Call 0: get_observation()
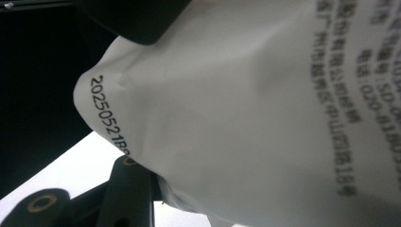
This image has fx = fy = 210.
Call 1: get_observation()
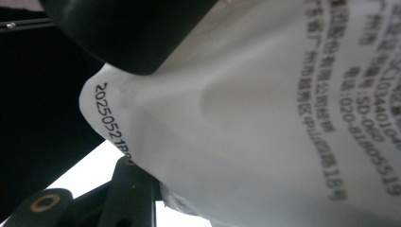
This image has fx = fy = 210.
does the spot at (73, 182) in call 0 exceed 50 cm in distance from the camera Nope
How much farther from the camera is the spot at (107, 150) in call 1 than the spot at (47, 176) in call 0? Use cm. 9.0 cm
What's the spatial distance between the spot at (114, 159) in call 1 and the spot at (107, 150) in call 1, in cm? 4.6 cm
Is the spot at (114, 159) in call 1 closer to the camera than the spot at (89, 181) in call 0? Nope
